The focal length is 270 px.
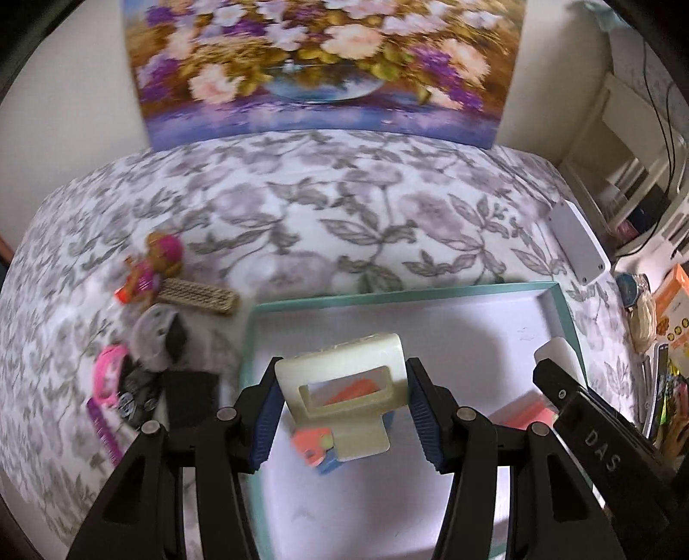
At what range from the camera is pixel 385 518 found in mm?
143

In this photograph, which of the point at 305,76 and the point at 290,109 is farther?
the point at 290,109

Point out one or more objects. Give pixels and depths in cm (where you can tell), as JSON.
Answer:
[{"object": "rectangular window", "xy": [345, 375]}, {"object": "shallow teal-rimmed white box", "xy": [388, 297], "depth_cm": 19.6}, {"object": "purple comb", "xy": [103, 427]}, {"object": "small doll", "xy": [159, 259], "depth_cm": 20.1}]

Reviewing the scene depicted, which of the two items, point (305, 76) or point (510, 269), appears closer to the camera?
point (510, 269)

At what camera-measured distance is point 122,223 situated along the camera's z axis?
0.847ft

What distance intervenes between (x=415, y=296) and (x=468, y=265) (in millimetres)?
87

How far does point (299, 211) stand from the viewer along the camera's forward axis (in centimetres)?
26.2

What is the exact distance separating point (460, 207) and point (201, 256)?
28.8cm

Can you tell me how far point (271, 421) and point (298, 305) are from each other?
11.0cm

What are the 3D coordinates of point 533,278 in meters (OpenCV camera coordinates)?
(0.213, -0.020, 0.241)

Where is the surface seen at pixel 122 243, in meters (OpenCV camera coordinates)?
(-0.279, -0.067, 0.244)

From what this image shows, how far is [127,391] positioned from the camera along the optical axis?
0.150 m

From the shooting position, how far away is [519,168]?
33.5cm

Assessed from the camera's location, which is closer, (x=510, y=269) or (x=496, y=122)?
(x=510, y=269)

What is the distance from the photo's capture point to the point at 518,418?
173 mm

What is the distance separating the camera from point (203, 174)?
29.2cm

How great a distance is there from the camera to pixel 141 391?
0.508ft

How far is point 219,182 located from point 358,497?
1.164 ft
